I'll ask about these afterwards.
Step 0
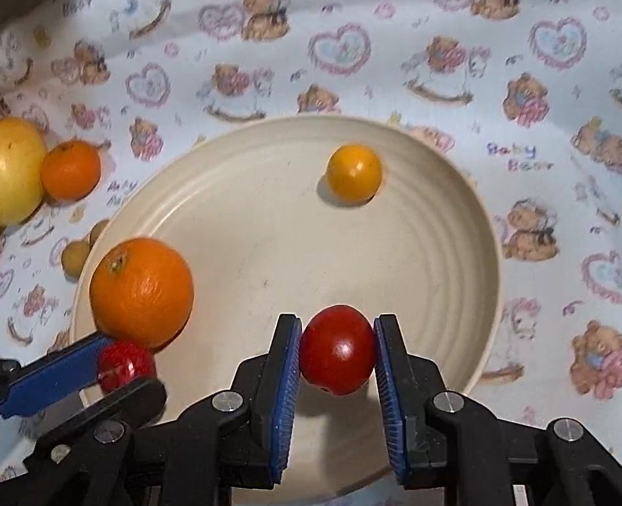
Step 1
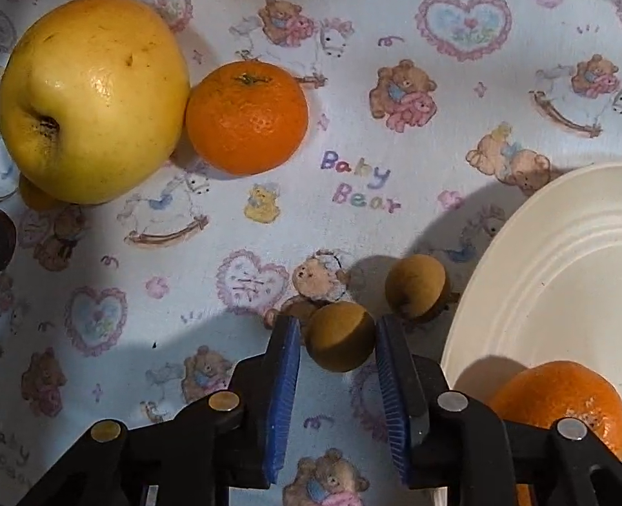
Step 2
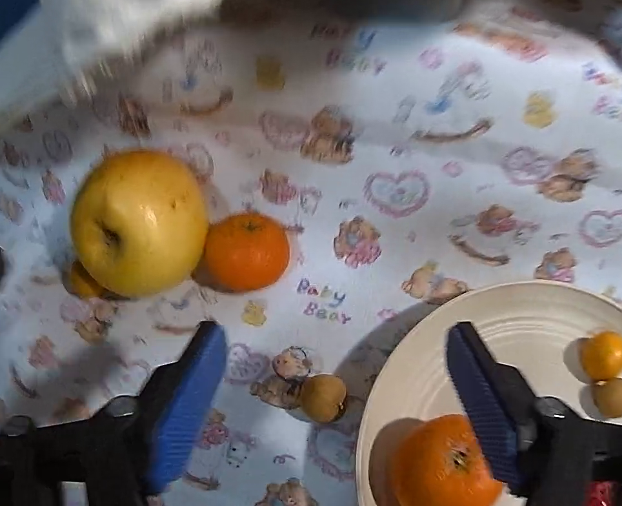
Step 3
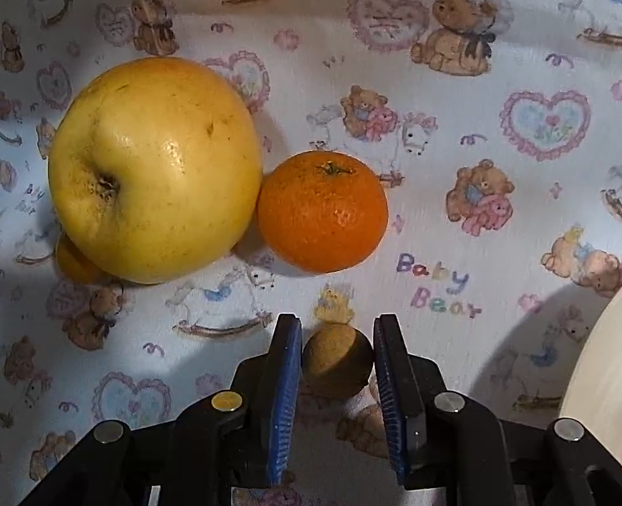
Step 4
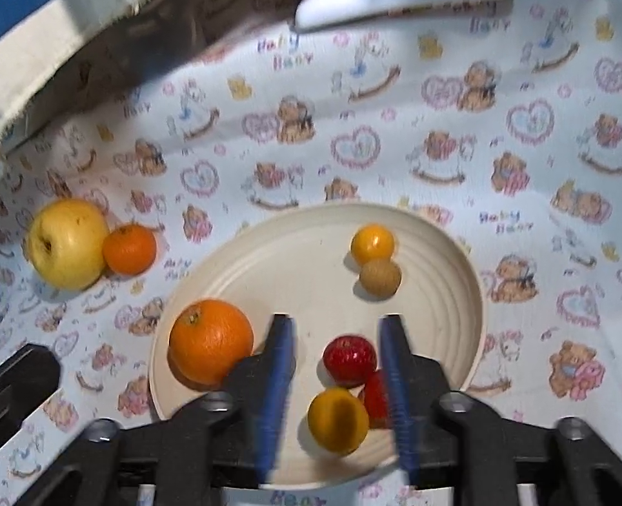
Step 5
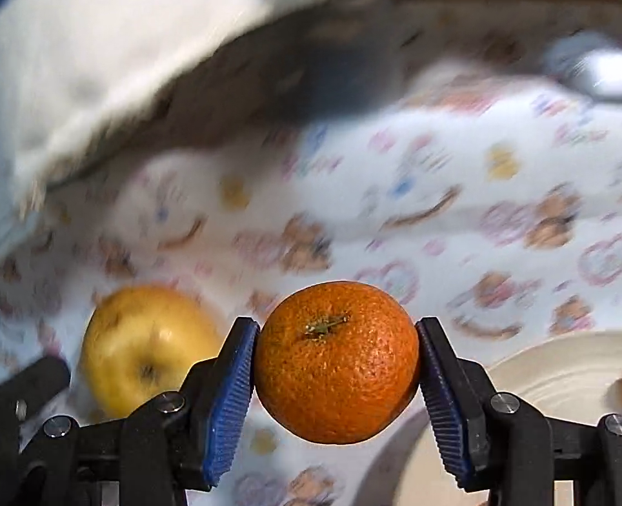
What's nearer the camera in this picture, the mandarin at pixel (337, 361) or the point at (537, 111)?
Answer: mandarin at pixel (337, 361)
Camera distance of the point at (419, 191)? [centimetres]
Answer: 19.3
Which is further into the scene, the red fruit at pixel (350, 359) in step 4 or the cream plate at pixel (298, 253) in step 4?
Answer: cream plate
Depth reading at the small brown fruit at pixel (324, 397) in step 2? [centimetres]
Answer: 17.9
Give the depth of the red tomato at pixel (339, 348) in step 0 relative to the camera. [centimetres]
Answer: 11.1
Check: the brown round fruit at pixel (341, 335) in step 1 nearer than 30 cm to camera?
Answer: yes
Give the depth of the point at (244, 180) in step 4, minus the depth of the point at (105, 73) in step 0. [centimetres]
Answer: 8.2
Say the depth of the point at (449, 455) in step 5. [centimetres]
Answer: 7.2
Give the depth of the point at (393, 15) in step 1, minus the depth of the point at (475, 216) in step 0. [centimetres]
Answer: -2.8
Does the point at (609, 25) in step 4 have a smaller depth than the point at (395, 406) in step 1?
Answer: no
